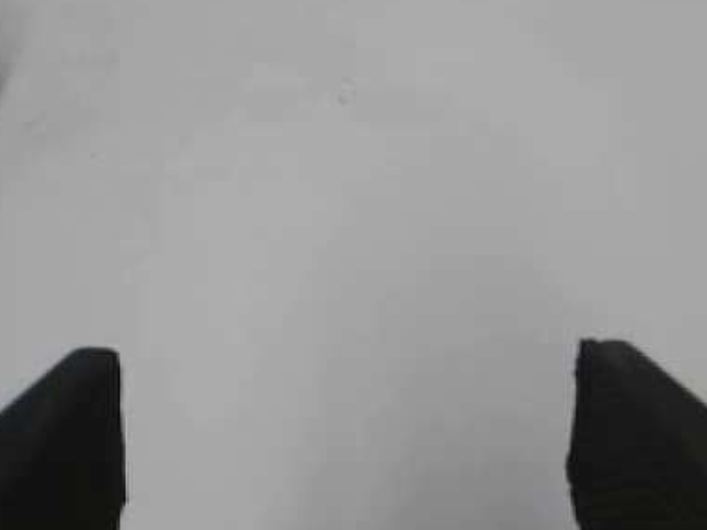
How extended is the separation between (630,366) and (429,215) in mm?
330

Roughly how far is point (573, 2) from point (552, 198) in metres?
0.150

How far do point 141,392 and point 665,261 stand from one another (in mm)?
245

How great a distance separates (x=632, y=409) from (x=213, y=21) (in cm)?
45.6

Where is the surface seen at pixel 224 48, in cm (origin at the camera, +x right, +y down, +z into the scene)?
(-7.2, -12.0, 50.0)

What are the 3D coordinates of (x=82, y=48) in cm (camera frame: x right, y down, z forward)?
(-15.0, -12.0, 49.9)

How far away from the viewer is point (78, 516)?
0.341ft

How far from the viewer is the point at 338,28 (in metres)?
0.511

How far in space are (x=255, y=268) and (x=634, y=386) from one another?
32.5cm

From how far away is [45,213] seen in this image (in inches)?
17.13

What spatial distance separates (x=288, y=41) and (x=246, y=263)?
15.1cm

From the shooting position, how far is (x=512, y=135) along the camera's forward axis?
1.533ft

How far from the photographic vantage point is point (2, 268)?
1.368 feet

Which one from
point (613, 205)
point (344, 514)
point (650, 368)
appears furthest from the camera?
point (613, 205)

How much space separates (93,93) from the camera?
0.480 m

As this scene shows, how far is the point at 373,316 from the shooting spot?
405 mm

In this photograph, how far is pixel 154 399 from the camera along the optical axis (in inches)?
15.02

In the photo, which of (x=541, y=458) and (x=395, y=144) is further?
(x=395, y=144)

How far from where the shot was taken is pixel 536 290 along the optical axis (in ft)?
1.358

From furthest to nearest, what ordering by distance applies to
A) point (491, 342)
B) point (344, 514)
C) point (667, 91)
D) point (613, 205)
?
1. point (667, 91)
2. point (613, 205)
3. point (491, 342)
4. point (344, 514)

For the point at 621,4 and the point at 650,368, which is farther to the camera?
the point at 621,4

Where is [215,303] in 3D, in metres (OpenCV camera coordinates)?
(-0.062, 0.017, 0.408)

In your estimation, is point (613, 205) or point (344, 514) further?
point (613, 205)
